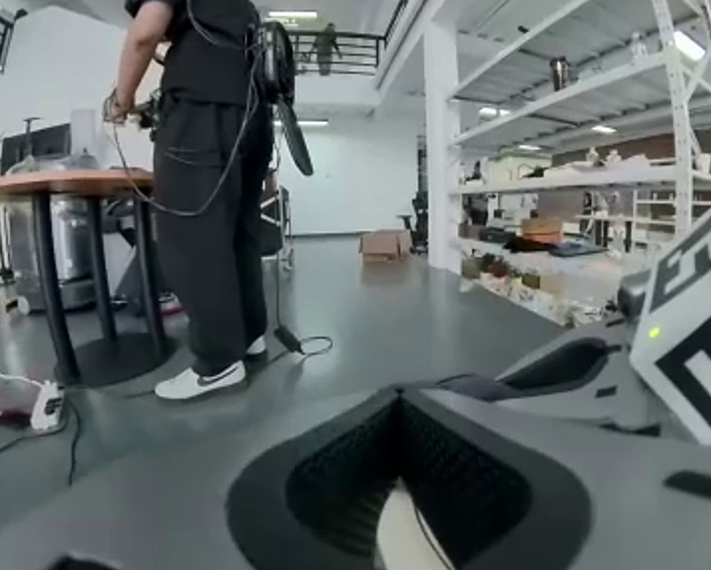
The estimated depth of the spot at x=514, y=224 from the camera is 204 cm.
Between the spot at x=198, y=244 and the spot at x=584, y=351, the one lying at greater depth is the spot at x=198, y=244.
The depth of the spot at x=546, y=278 is 225 cm.
The estimated distance from the spot at x=546, y=278 to the spot at x=204, y=278 is 248 cm.
The spot at x=584, y=351 and the spot at x=305, y=12 sit about 774 cm from each other.
